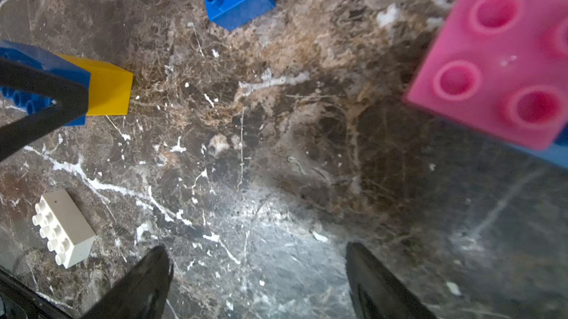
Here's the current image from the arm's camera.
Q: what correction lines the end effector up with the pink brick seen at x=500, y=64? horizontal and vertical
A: 6.0 cm to the right, 7.6 cm up
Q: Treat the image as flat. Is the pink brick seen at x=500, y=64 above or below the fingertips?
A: above
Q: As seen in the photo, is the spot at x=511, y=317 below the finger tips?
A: yes
